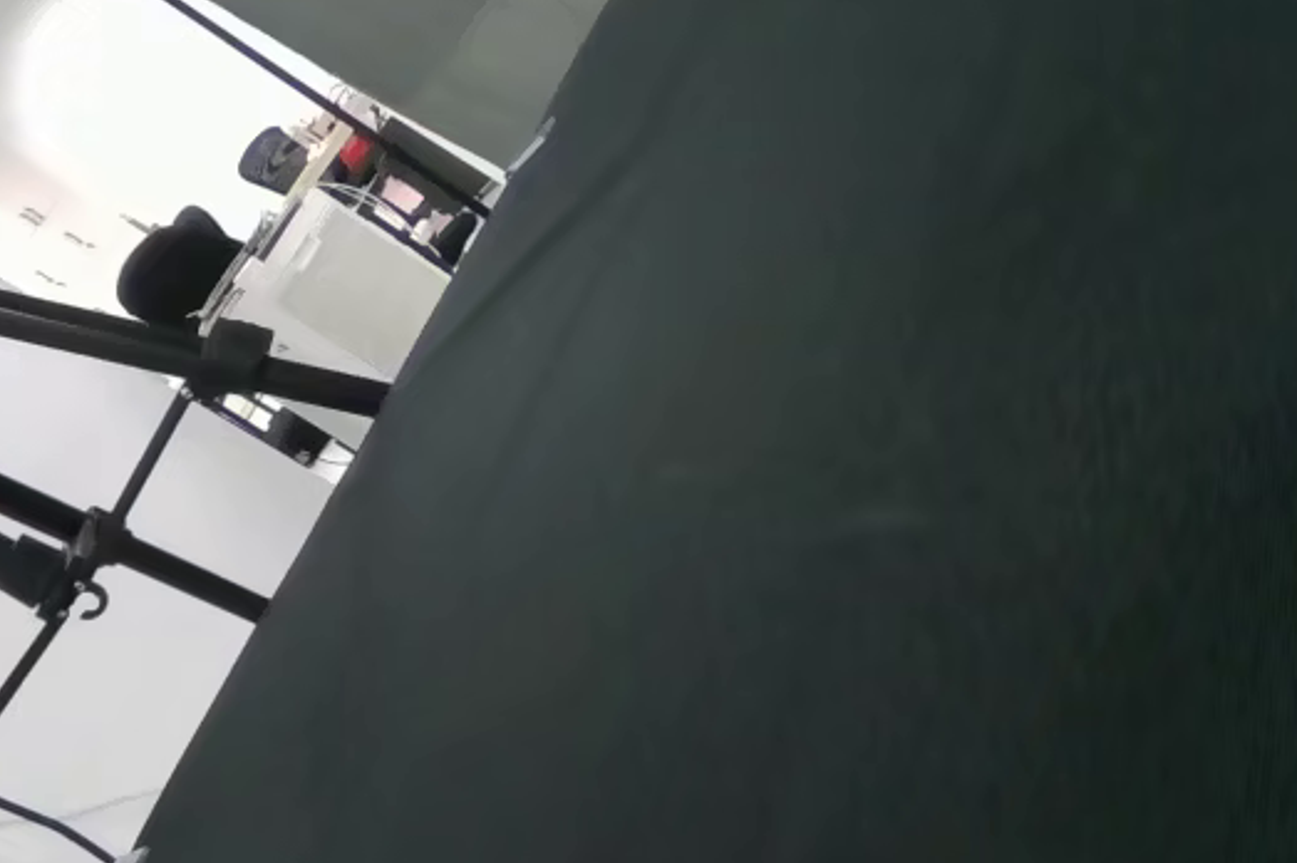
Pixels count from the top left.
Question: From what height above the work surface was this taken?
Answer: It's 10.0 centimeters up.

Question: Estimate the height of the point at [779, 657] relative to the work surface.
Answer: Its height is 0.0 centimeters.

